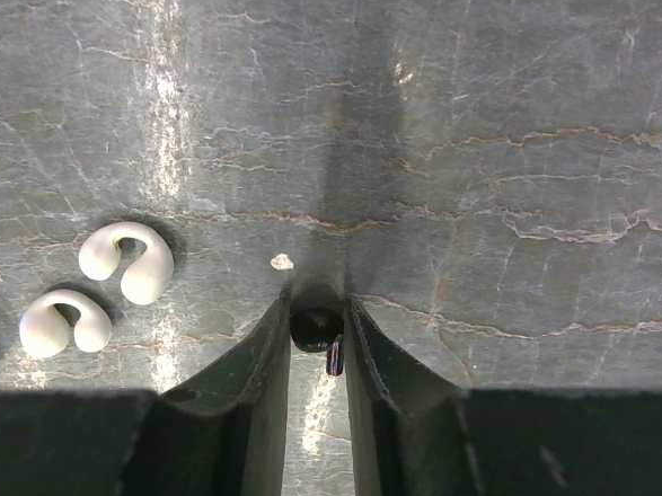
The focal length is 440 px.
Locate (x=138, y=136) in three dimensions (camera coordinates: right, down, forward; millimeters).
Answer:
(-54, -31, 123)

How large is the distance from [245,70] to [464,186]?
2.74 inches

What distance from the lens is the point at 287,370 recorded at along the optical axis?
136mm

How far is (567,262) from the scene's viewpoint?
143 mm

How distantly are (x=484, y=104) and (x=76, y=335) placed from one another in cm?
14.5

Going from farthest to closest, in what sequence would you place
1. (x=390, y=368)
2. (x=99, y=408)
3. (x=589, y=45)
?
(x=589, y=45) > (x=390, y=368) > (x=99, y=408)

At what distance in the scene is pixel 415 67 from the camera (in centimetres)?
11.5

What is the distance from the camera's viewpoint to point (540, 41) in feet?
0.366

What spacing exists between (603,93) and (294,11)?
3.31 inches

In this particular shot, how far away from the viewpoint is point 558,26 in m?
0.110

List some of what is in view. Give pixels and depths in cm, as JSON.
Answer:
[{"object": "black earbud", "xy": [317, 329], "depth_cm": 14.9}]

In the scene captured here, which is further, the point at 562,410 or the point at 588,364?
the point at 588,364

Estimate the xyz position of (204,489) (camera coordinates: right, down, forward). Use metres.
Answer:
(-0.016, 0.030, 0.054)

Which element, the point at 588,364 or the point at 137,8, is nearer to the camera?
the point at 137,8

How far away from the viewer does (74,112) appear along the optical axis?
0.120 meters

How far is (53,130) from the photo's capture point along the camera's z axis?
0.122m

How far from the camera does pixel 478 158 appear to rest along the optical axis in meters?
0.126

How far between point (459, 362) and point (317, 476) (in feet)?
0.284
